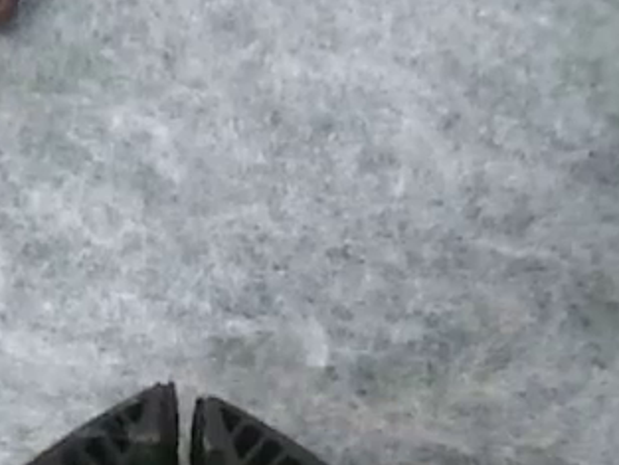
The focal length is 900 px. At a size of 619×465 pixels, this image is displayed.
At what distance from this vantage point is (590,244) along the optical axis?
0.15 m

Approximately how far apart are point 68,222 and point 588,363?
3.51 inches

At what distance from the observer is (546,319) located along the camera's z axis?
5.94 inches

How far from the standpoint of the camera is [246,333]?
14.8 cm

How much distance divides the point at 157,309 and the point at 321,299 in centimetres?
2.8

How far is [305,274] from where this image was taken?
0.15 m

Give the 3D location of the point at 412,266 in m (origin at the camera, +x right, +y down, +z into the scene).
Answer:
(0.017, 0.006, 0.151)

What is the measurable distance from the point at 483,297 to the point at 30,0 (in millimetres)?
92

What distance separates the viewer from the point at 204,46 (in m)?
0.15

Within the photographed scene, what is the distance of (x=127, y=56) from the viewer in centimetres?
15.3

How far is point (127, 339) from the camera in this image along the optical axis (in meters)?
0.15

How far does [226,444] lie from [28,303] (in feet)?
0.17

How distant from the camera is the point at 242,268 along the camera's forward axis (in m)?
0.15

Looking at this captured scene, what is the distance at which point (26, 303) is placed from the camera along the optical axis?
14.8cm

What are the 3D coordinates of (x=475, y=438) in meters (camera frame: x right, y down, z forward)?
(0.027, 0.034, 0.148)

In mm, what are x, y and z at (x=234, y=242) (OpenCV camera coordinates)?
(-13, 2, 150)

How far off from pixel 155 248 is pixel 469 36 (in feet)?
0.21

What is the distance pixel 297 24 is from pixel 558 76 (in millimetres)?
45
